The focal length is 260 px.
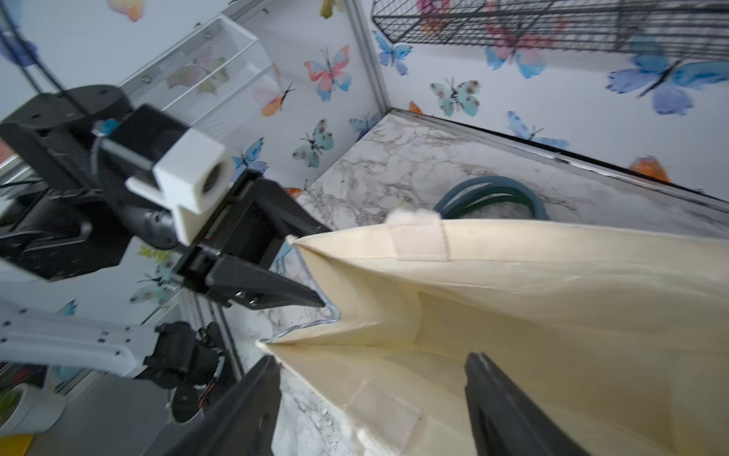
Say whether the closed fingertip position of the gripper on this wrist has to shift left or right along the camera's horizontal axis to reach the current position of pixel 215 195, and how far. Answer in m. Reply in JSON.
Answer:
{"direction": "left", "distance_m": 0.079}

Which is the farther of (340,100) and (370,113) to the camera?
(370,113)

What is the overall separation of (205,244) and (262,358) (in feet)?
0.39

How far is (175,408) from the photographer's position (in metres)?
0.47

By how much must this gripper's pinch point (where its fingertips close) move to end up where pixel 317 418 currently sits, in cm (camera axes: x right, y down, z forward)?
(-8.0, 24.2, 32.0)

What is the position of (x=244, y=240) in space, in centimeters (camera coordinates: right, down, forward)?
(-9.0, 0.9, 18.8)

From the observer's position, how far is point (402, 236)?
0.16 m

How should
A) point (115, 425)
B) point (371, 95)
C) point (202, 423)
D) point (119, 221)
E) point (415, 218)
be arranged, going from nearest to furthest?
point (202, 423) < point (415, 218) < point (119, 221) < point (115, 425) < point (371, 95)

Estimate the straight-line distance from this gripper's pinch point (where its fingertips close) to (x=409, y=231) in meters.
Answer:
0.08

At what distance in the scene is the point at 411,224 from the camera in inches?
6.17

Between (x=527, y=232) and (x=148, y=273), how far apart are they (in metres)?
0.84

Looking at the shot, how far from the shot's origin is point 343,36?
69.7 centimetres

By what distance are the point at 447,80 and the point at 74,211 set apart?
68.8cm

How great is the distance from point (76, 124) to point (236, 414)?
182 mm

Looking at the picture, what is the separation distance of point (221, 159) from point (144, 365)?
449 millimetres

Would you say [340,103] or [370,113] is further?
[370,113]

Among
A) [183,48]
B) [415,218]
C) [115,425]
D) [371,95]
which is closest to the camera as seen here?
[415,218]

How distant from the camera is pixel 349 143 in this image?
86.5cm

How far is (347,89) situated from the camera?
0.78 meters

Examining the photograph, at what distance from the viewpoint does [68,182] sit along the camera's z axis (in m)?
0.17

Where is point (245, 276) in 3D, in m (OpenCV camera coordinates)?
(-0.079, 0.030, 0.167)

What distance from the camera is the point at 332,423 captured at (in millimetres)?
404

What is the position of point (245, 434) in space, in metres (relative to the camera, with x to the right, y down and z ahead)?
(-0.035, 0.056, 0.074)

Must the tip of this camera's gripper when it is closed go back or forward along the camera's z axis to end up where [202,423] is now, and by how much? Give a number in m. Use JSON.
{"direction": "back", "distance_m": 0.032}

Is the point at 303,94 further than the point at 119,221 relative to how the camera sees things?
Yes

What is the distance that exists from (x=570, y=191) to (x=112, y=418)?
104.1 cm

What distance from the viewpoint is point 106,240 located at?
201 mm
